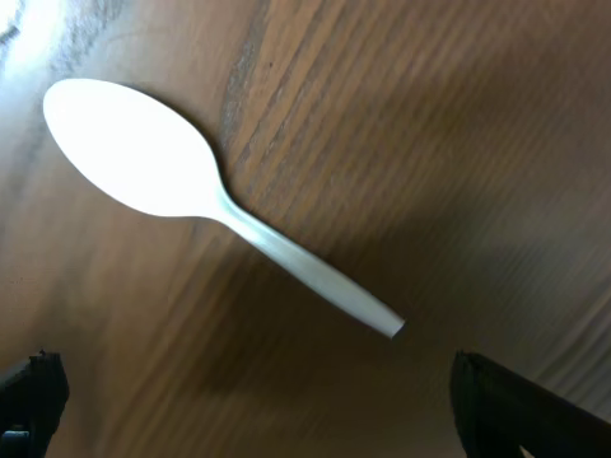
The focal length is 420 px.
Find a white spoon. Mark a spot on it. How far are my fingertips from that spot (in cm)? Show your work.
Where the fingertips would meet: pixel (247, 375), depth ≈ 9.5 cm
White spoon: pixel (131, 145), depth ≈ 14.9 cm
Ahead = object depth - fingertip depth = 14.9 - 9.5 = 5.4 cm
Right of the fingertips ≈ -4.3 cm
Down from the fingertips ≈ -6.4 cm
Total distance = sqrt(ahead^2 + right^2 + down^2) = sqrt(5.4^2 + (-4.3)^2 + (-6.4)^2) = 9.4 cm
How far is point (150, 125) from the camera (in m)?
0.147
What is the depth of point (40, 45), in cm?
13.8
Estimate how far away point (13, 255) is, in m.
0.163
